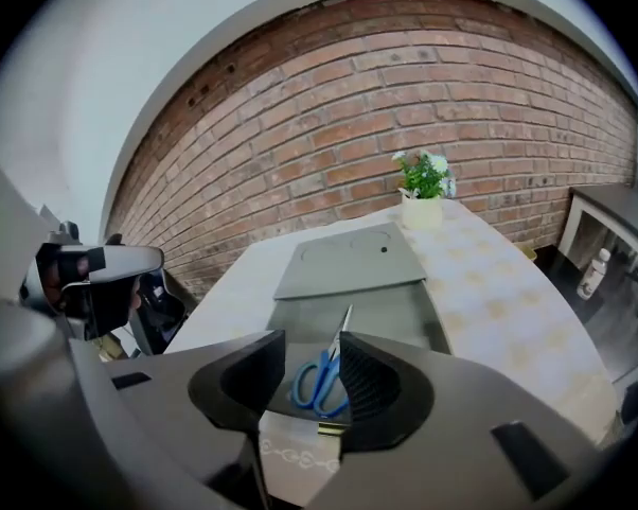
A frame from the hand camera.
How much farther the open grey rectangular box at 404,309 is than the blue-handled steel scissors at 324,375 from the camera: 43 mm.
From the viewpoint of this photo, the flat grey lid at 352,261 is 271 mm away.
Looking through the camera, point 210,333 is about 291 mm away.
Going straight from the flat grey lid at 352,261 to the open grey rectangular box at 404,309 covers 112 mm.
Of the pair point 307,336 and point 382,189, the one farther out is point 382,189.
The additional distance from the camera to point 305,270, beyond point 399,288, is 60 mm.
